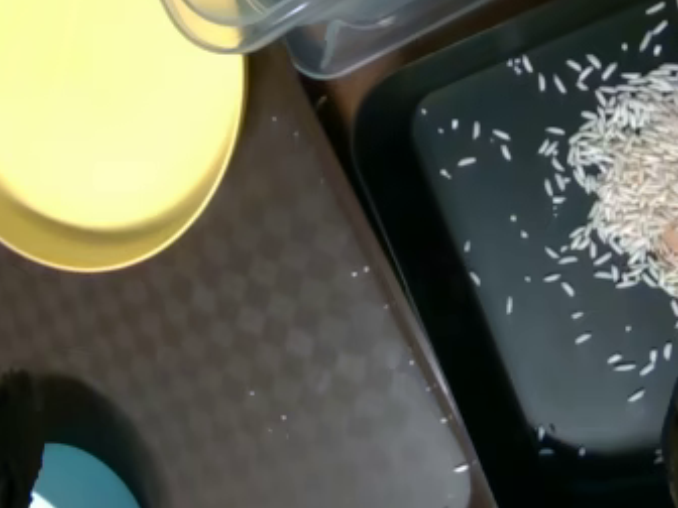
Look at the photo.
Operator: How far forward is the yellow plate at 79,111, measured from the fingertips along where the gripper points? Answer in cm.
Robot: ~22.0 cm
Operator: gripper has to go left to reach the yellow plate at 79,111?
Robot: yes
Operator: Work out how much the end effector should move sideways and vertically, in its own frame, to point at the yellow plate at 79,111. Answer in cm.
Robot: left: 12.5 cm, then down: 2.2 cm
